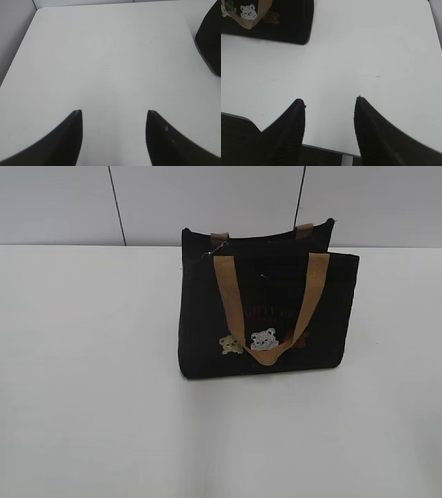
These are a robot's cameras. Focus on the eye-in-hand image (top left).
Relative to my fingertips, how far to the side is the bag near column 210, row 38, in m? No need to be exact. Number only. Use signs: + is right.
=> 0.25
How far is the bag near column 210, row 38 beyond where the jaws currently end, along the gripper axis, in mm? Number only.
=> 343
